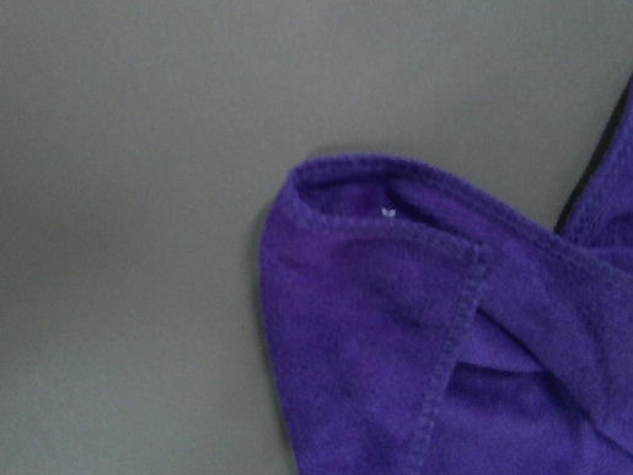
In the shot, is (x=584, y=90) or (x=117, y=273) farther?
(x=584, y=90)

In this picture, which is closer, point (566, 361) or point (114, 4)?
point (114, 4)

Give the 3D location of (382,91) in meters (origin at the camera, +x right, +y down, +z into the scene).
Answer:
(0.020, -0.044, 0.172)

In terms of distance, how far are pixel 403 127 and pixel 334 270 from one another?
5.0 cm

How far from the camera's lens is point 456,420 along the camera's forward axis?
0.194 m

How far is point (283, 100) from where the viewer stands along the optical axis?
167 mm

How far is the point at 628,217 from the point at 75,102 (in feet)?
0.657

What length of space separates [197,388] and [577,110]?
0.527ft

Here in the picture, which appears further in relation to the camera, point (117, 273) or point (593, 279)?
point (593, 279)

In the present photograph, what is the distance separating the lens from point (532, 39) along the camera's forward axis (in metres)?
0.189

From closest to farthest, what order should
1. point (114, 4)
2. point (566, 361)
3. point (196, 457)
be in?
point (114, 4)
point (196, 457)
point (566, 361)

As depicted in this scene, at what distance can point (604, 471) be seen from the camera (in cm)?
21.2

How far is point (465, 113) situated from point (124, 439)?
0.149m

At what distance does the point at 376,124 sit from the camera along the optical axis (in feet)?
0.570

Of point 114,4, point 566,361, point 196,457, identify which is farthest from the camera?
point 566,361

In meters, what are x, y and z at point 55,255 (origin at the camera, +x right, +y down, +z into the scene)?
(-0.075, 0.005, 0.165)

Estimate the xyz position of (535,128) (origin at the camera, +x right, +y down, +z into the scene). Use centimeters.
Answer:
(7.6, -3.8, 19.5)

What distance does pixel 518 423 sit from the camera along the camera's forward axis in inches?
7.85

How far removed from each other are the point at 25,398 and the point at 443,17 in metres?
0.171

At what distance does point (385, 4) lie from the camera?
0.549 feet

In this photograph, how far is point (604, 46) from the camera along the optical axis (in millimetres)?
199

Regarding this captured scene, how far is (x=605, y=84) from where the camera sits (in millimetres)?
202

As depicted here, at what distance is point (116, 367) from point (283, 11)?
11.6cm
